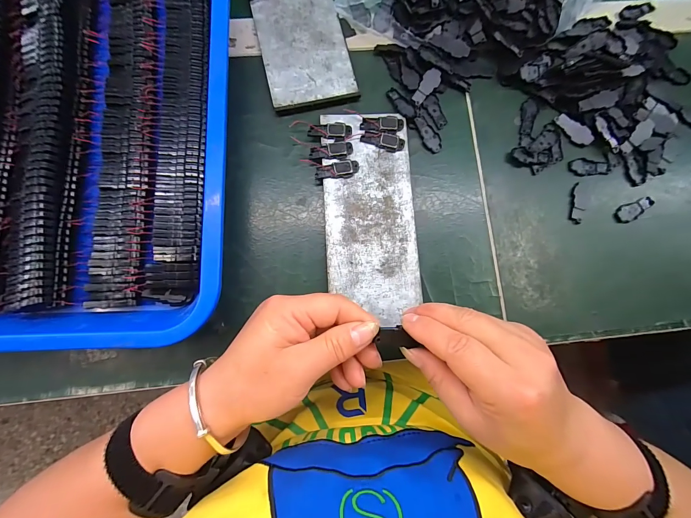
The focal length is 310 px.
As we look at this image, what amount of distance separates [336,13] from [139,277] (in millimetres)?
302

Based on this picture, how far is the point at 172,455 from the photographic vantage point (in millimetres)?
196

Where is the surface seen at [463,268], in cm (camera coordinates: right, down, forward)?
(10.6, 0.8, 28.0)

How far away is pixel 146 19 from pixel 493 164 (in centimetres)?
34.5

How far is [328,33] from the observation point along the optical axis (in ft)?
0.988

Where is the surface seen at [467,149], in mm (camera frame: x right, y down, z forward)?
(115, -104, 298)

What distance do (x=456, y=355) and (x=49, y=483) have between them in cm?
27.0

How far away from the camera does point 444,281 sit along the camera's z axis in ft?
0.909

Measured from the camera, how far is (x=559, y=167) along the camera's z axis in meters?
0.300

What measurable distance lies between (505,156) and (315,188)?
0.184 metres

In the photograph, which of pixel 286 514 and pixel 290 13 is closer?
pixel 286 514

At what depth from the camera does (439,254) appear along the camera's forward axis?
0.282m

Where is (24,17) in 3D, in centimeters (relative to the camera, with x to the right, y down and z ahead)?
(-27.8, -20.9, 27.2)

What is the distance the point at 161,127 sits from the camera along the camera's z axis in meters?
0.269

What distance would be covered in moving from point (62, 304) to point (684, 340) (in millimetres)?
789

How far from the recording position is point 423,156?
0.295 meters

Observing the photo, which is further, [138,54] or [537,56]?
[537,56]

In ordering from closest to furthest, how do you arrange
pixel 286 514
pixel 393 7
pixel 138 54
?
pixel 286 514 < pixel 138 54 < pixel 393 7

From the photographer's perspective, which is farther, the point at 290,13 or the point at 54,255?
the point at 290,13

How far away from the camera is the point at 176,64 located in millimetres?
276

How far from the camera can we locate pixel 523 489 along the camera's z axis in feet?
0.733

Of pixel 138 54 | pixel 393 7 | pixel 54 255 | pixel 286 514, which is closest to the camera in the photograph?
pixel 286 514

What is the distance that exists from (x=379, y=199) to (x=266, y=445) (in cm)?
22.2
